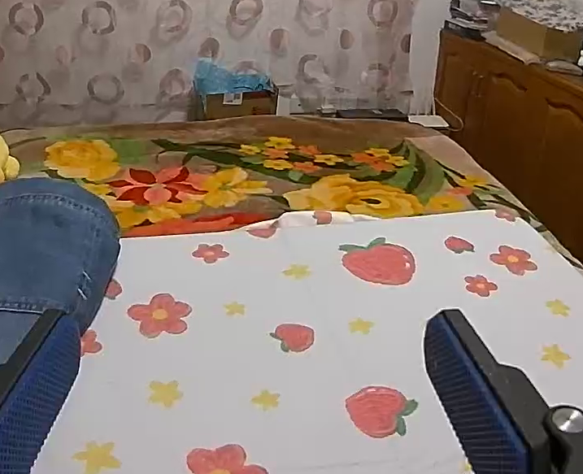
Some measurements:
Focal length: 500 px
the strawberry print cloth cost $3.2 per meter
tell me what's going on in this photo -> a white cloth printed with strawberries and small flowers covers most of the view, with folded blue denim on the left and dark gripper fingers at the bottom corners. behind it is a brown cloth with big yellow and red flowers. further back there's a patterned curtain, a small box with blue plastic on it, and a wooden cabinet.
How far off is the spot at (287, 364) from the floral blanket near (248, 179) in meters? Leave out the unit. -> 0.82
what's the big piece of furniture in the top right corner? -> it's a brown wooden cabinet with some stuff piled on top.
How far is the spot at (116, 165) to the spot at (337, 100) in meters? Leave out the unit. -> 1.17
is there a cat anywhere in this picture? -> no, there's no cat in view.
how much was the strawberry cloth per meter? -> it was $3.2 per meter.
